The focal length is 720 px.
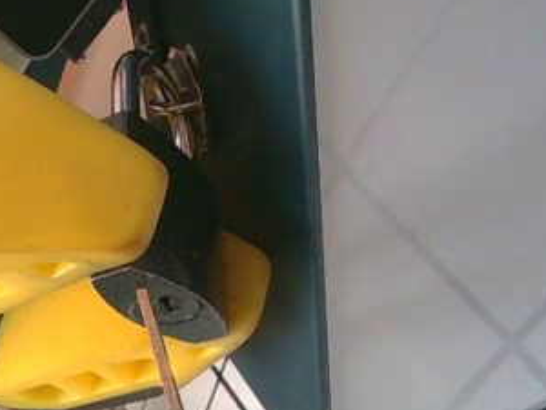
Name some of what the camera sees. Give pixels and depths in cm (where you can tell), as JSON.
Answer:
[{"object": "key", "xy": [171, 387]}, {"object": "keyhole", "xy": [162, 299], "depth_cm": 10.9}]

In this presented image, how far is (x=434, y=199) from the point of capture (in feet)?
0.40

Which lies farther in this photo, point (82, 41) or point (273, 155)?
point (82, 41)

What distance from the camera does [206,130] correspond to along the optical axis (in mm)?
135

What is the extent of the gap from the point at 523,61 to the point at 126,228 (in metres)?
0.07

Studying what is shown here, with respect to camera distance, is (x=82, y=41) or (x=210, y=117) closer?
(x=210, y=117)

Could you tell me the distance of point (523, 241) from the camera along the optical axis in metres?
0.14

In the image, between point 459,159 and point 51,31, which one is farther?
point 51,31

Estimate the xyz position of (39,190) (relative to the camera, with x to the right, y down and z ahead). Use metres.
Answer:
(-0.032, -0.002, 0.095)

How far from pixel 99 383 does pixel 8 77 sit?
2.74 inches

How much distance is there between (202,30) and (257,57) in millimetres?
19

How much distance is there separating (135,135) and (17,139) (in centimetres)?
2.0

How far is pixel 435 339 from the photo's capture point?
0.462ft

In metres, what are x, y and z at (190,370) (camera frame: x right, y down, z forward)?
(-0.016, 0.031, 0.134)

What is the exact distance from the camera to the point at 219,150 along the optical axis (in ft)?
0.44

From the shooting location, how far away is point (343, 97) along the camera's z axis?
0.10 meters

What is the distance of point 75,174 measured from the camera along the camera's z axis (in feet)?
0.32

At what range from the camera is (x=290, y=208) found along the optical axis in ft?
0.38
